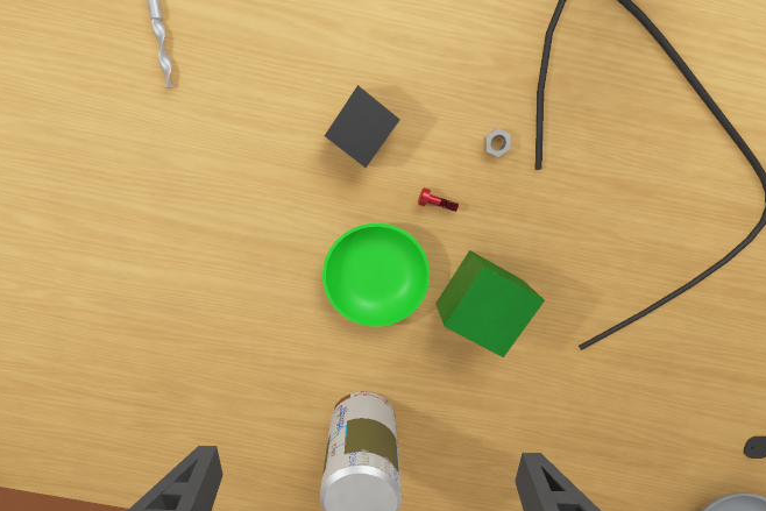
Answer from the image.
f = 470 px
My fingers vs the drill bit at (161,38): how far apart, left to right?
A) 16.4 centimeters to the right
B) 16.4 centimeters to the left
B
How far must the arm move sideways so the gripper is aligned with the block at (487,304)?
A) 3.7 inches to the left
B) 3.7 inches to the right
B
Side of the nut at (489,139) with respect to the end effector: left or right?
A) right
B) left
A
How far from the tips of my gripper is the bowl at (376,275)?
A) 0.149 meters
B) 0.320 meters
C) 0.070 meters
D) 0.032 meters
B
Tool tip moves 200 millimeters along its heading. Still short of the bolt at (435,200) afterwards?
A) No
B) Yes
B
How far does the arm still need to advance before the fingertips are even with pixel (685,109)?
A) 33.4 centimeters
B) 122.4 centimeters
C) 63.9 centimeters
A
